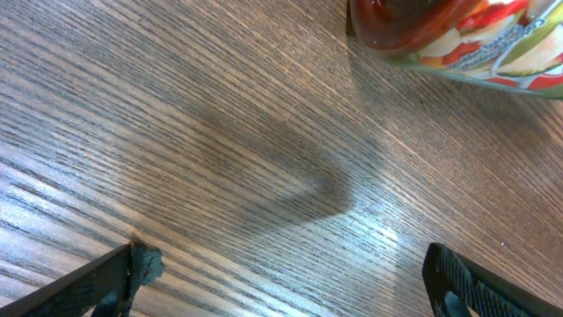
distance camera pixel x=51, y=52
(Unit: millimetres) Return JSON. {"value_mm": 80}
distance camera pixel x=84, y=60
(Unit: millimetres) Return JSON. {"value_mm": 83}
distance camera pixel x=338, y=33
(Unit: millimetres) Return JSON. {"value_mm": 100}
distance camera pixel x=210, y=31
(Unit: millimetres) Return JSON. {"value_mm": 89}
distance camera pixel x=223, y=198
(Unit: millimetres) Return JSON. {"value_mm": 103}
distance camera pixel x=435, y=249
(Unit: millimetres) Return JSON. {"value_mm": 90}
